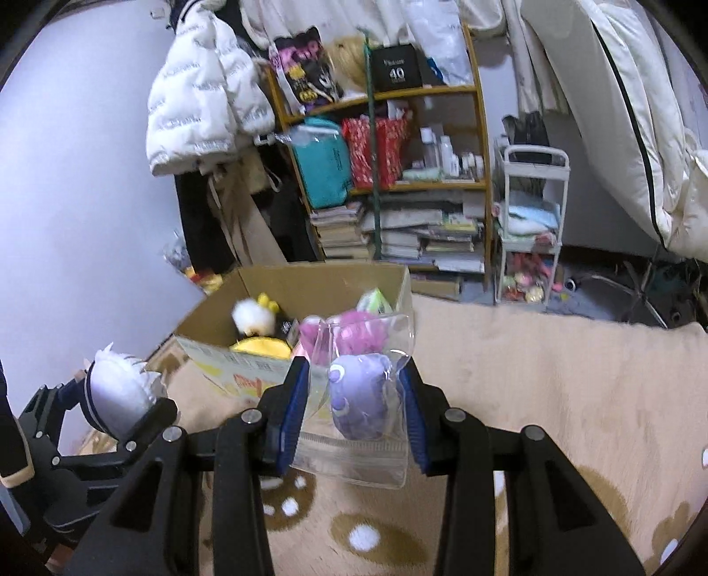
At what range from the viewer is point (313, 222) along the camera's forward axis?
1.03 metres

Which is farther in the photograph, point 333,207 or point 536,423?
point 333,207

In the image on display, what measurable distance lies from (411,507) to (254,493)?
210mm

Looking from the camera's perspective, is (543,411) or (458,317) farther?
(458,317)

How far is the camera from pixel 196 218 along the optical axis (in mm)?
898

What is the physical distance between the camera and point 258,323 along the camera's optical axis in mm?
332

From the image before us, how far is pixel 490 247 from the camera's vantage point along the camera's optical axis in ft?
2.88

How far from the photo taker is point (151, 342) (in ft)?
3.33

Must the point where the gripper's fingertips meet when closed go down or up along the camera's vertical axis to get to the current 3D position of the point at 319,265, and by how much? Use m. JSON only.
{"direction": "up", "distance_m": 0.071}

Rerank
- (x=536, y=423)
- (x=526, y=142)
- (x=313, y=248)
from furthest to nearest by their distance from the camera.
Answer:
(x=313, y=248) → (x=526, y=142) → (x=536, y=423)

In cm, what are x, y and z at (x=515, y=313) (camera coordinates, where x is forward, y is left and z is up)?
(33.8, -23.0, -2.7)

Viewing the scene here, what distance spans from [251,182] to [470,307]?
0.94m

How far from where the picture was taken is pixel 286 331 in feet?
1.20

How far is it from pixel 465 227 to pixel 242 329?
2.727 feet

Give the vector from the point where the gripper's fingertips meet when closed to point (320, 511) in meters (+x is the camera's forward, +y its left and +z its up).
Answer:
(0.064, 0.031, -0.164)

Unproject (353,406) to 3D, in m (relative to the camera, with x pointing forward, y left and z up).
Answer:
(0.115, 0.000, -0.050)

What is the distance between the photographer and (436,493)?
18.8 cm

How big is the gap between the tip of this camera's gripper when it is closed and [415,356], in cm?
21.3

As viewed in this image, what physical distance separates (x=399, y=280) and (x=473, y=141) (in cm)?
90.3

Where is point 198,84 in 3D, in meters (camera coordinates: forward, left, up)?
(0.539, 0.465, 0.628)

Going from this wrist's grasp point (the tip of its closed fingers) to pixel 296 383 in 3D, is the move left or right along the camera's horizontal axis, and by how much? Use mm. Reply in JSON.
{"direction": "left", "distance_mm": 22}

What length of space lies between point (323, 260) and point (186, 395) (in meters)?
0.89

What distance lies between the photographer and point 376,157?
0.77 metres

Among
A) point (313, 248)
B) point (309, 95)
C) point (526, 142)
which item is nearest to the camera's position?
point (526, 142)

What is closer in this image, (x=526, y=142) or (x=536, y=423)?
(x=536, y=423)

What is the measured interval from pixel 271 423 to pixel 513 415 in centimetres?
25.8

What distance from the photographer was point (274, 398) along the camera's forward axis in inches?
3.41
